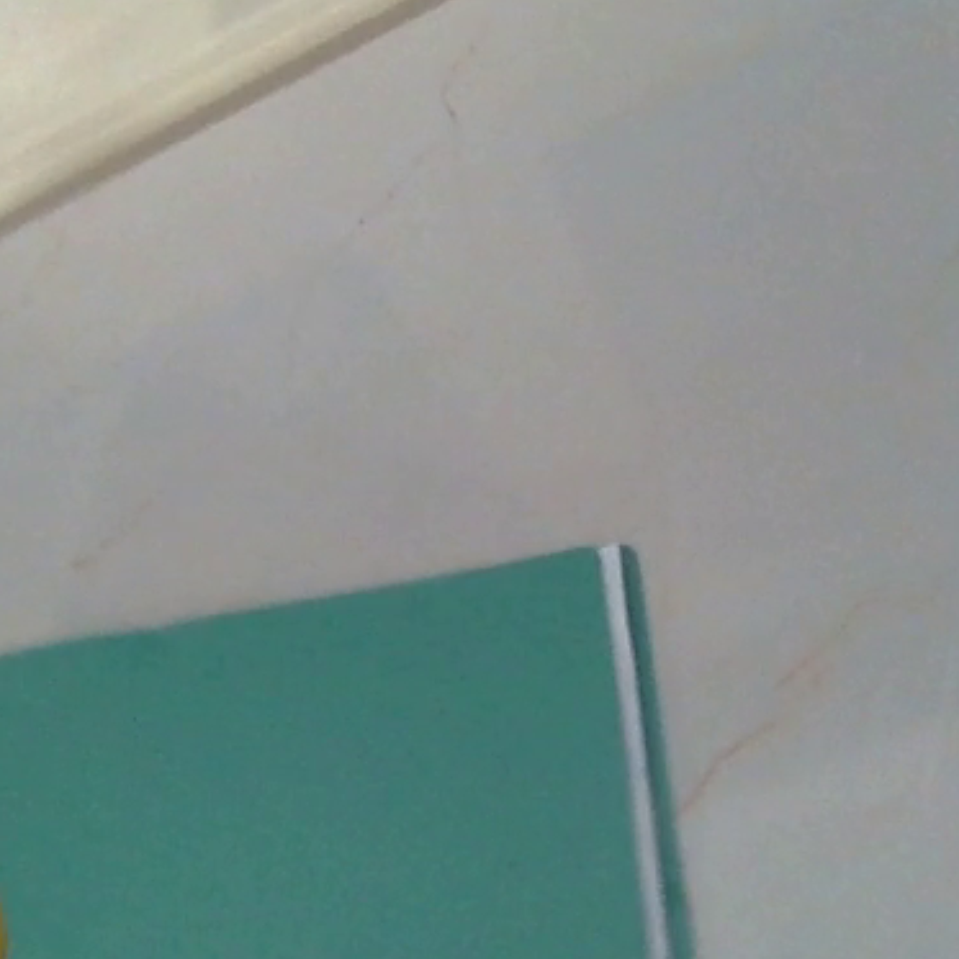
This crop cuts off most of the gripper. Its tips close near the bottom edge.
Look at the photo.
> With respect to the gripper, is the files at 636,811 located on the left or on the right?
a. right
b. left
a. right
> Depth estimate for the files at 636,811, please.
a. 11.2 in
b. 5.3 in
c. 7.7 in
d. 3.7 in
a. 11.2 in
